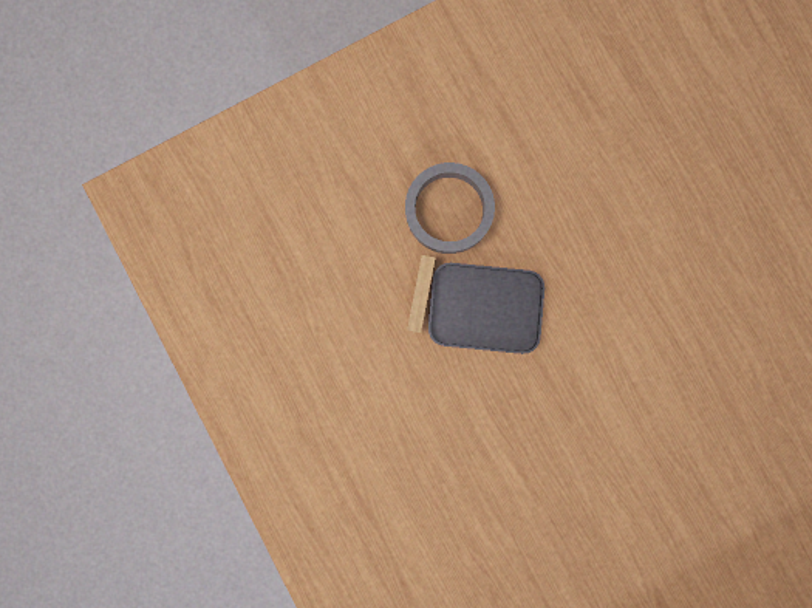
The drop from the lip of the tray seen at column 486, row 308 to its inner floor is 1.0 centimetres.
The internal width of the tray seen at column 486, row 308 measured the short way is 8.6 centimetres.
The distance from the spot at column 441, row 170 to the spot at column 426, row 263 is 10.2 centimetres.
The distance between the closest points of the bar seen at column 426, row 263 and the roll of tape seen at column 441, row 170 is 0.8 centimetres.
